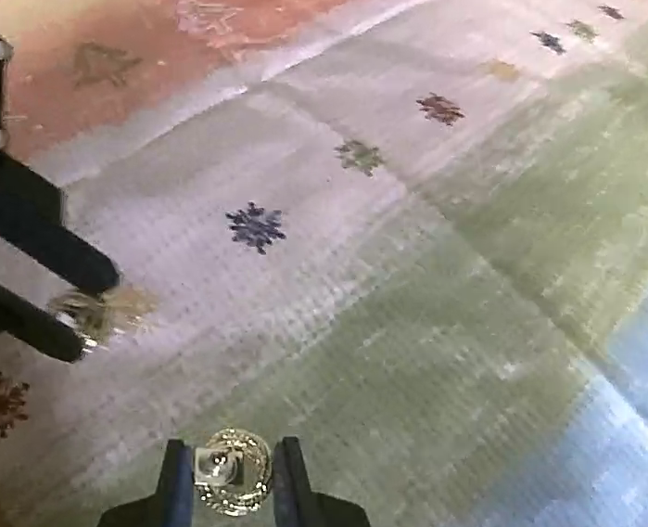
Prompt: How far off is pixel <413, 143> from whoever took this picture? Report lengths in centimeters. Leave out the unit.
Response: 25.8

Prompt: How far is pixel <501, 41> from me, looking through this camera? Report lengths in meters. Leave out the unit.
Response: 0.317

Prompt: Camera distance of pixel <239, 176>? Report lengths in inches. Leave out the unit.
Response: 9.3

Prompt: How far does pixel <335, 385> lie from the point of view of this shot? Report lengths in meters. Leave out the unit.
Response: 0.192

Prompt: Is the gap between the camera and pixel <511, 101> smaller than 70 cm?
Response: yes

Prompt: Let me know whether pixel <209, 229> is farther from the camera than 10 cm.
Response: yes

